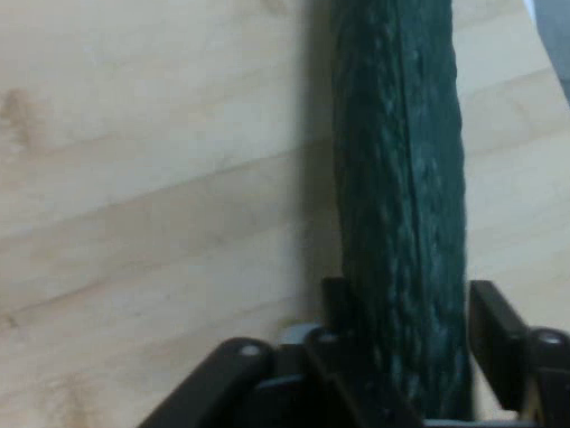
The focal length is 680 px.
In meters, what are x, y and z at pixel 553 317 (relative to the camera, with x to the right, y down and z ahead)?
(0.093, 0.036, 0.236)

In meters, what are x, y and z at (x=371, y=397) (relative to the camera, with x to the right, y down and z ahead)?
(0.014, 0.029, 0.109)

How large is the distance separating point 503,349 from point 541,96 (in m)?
0.136

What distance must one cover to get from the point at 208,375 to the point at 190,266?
0.105 m

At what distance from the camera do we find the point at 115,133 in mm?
231

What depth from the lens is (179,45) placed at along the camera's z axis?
0.238m

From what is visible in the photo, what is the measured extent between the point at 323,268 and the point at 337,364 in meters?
0.109

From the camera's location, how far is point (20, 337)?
0.710 feet

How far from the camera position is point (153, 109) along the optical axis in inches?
9.18

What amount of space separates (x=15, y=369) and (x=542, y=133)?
0.643 ft

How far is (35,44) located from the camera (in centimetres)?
23.3

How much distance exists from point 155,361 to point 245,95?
9.5 centimetres

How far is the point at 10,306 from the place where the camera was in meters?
0.218

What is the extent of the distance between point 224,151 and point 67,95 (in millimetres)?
56

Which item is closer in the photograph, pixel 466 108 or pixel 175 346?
pixel 175 346

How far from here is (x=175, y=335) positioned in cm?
22.2

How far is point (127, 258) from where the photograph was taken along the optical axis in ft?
0.735

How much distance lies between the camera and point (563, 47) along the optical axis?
2.672 feet

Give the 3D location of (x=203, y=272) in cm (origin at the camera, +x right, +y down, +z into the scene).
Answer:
(-2.7, 2.0, 22.6)
